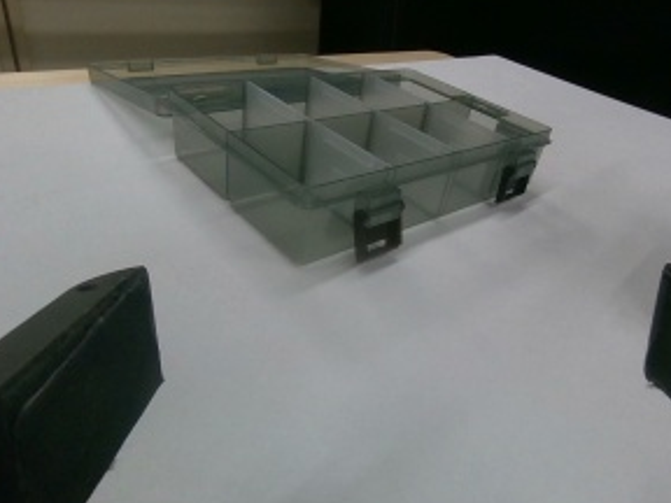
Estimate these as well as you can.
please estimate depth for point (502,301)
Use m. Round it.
0.23 meters
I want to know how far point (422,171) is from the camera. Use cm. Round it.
24 centimeters
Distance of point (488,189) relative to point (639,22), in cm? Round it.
88 centimeters
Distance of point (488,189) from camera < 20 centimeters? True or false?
False
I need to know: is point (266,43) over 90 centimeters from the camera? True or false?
True
